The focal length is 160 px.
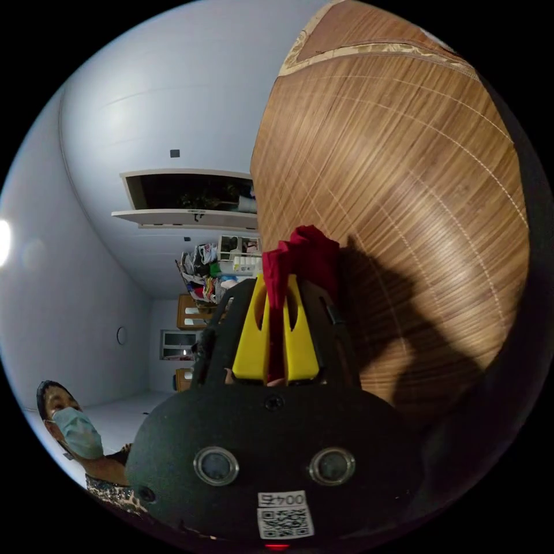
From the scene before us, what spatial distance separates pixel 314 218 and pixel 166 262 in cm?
383.5

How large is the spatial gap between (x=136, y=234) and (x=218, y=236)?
5.286ft

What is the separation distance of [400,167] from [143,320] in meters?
6.001

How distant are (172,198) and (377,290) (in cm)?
355.4

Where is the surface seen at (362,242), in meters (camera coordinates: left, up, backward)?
(-0.130, 0.060, -0.225)

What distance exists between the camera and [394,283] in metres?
0.176

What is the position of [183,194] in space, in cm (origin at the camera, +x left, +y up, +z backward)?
(184.8, 169.1, -256.9)

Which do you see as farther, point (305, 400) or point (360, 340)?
point (360, 340)

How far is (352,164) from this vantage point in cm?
22.3

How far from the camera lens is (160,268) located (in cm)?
327.6

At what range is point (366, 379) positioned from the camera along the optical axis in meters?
0.203

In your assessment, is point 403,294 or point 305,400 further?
point 403,294

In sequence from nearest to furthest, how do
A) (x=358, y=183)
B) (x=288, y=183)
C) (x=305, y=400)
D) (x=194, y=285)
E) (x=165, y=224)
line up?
(x=305, y=400), (x=358, y=183), (x=288, y=183), (x=165, y=224), (x=194, y=285)

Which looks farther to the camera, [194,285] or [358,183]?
[194,285]

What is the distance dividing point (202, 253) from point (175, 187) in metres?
1.446

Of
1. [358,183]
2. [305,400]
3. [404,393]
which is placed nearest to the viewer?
[305,400]

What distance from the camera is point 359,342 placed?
0.228 meters

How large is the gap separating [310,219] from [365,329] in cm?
27.3

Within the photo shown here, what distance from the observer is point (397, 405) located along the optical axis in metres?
0.142

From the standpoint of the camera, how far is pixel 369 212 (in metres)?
0.207

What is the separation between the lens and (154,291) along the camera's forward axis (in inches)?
166.89

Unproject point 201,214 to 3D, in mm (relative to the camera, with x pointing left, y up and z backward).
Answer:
(894, 762, -1653)

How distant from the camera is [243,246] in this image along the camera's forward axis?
2.811 m
